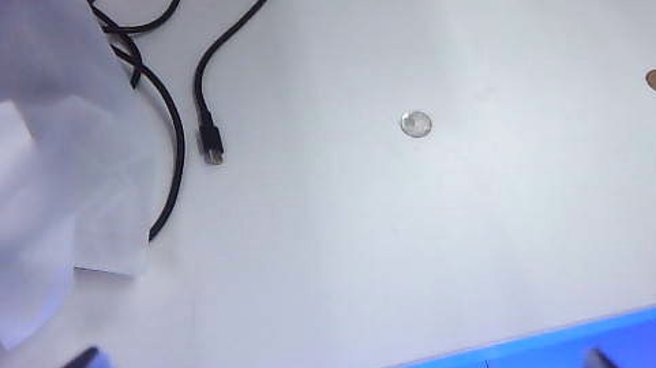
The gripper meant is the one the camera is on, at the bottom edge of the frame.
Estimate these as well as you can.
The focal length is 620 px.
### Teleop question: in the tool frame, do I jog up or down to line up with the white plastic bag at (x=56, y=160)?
down

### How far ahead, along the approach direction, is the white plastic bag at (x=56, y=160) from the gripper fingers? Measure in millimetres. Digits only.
184

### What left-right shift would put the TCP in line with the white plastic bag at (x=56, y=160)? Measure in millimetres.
left 159

